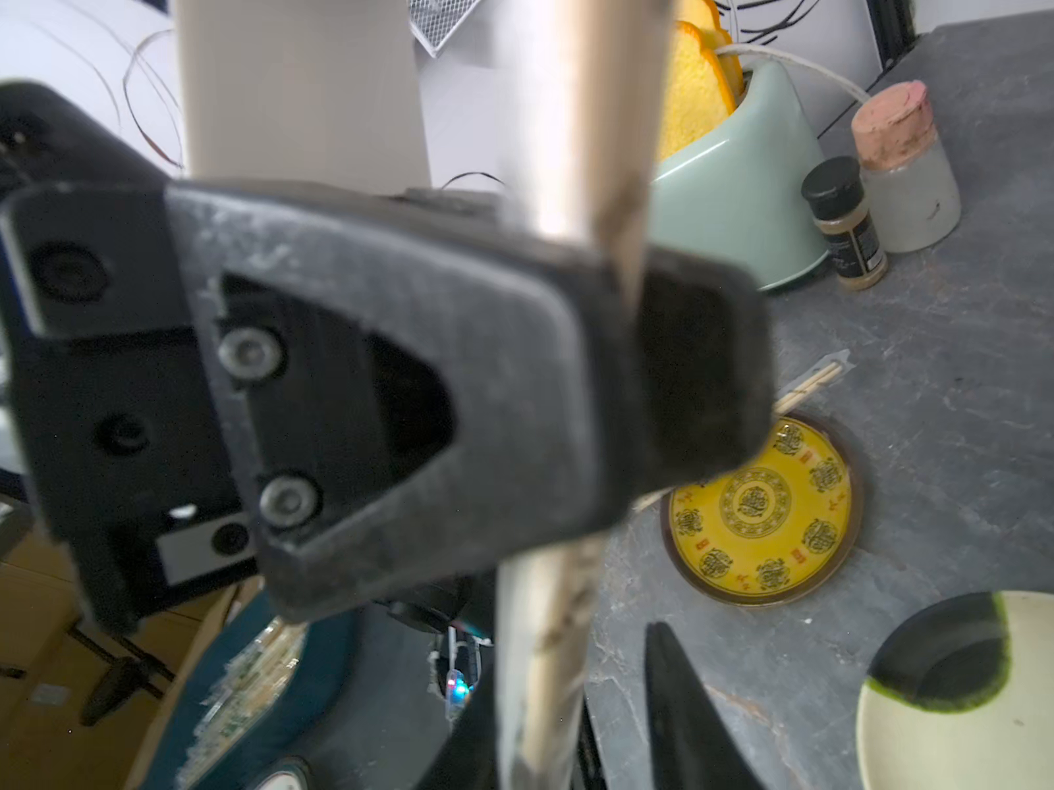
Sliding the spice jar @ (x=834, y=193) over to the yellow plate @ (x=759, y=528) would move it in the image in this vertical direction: down.
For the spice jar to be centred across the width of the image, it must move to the left.
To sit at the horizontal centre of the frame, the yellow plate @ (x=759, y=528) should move left.
